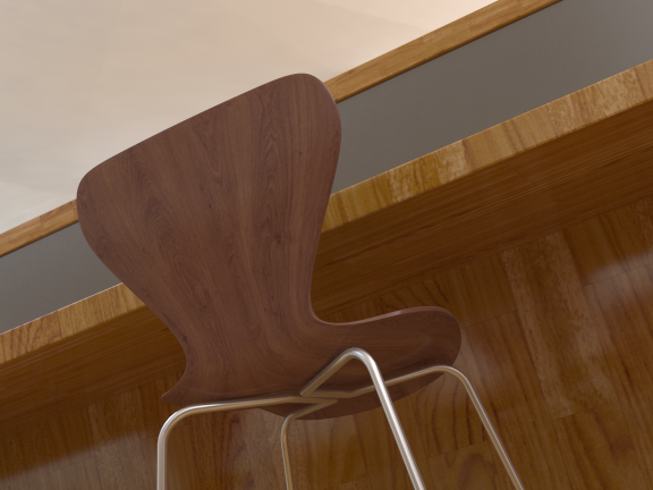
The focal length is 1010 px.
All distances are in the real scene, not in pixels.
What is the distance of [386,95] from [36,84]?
21.3ft

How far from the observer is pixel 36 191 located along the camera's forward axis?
37.5ft

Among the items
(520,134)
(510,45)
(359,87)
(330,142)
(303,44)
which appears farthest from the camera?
(303,44)

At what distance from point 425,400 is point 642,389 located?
1.24ft

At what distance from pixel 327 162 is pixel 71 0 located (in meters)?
5.63

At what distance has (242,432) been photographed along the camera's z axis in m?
1.93

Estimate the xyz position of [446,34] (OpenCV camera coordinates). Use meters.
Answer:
(0.23, -0.40, 1.89)

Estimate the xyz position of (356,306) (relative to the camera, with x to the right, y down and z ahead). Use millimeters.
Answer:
(56, 114, 1854)

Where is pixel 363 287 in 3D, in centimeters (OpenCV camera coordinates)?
(6, 7, 173)

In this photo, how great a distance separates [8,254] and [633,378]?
56.9 inches

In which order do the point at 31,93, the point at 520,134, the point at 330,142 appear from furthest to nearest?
the point at 31,93 > the point at 520,134 > the point at 330,142

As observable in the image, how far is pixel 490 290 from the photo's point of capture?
174 cm

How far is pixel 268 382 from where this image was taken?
1.23 metres

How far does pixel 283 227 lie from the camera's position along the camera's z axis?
119 centimetres

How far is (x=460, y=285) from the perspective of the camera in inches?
69.4

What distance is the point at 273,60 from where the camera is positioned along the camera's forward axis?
7.61 metres

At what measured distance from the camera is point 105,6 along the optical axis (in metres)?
6.47

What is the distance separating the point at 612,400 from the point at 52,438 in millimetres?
1178

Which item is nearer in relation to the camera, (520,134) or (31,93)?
(520,134)

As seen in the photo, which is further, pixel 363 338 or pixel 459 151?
pixel 459 151

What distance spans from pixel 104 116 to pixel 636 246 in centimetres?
761

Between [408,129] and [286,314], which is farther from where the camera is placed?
[408,129]

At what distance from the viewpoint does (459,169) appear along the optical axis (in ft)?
4.29
